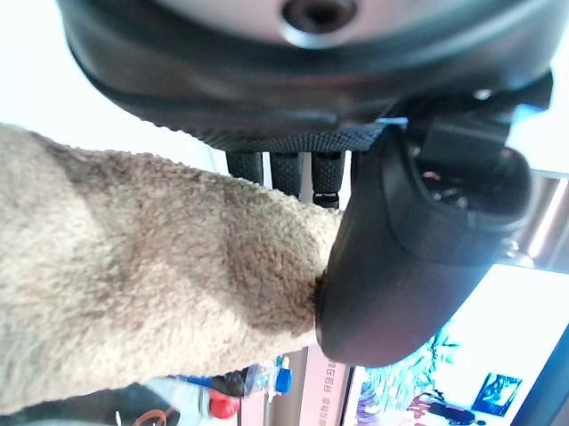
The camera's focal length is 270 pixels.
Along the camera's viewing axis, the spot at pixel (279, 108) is 6 cm out.
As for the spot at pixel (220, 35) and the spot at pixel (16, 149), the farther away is the spot at pixel (16, 149).
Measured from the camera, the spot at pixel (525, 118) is 5 cm away.
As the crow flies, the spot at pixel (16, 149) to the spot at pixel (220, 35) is 8 cm.
